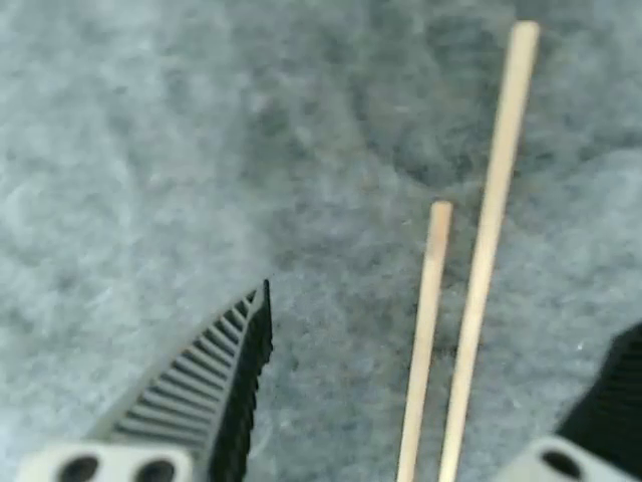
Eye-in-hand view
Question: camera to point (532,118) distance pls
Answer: Approximately 4.7 inches.

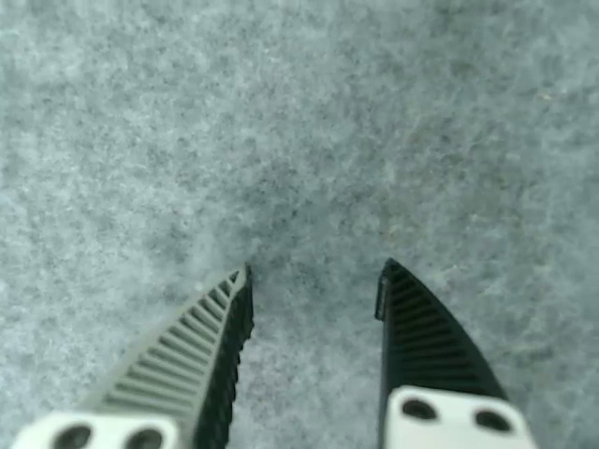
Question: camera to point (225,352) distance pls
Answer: Approximately 3.6 inches.

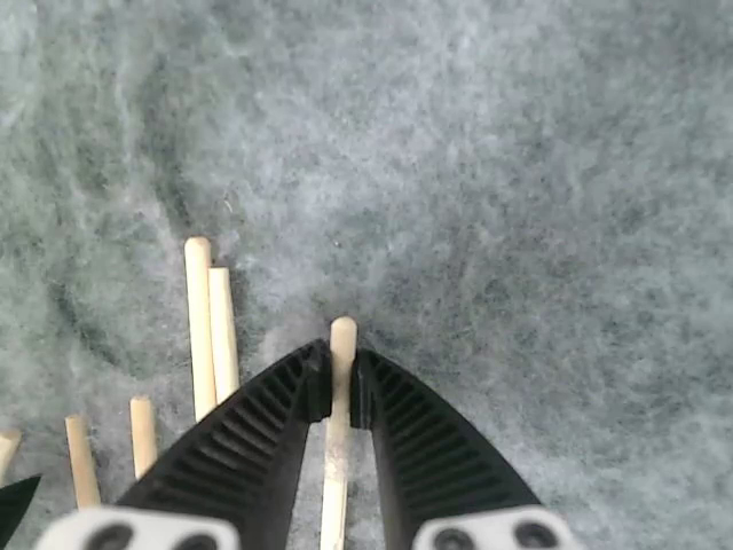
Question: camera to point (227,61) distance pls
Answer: Approximately 4.8 inches.

